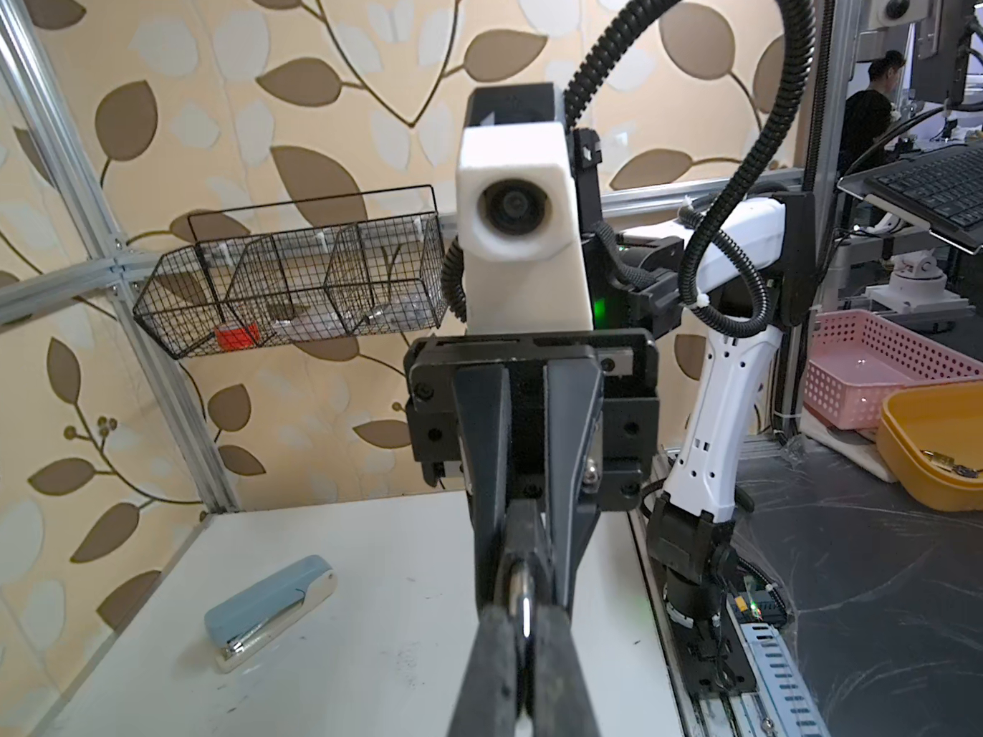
how far ahead along the gripper direction is the shackle @ (x=520, y=589)
Tell me briefly.
=> Close to 0.009 m.
wrist camera vertical offset from the gripper axis to the shackle @ (x=520, y=589)
Tell me briefly.
=> 0.003 m up in the wrist view.
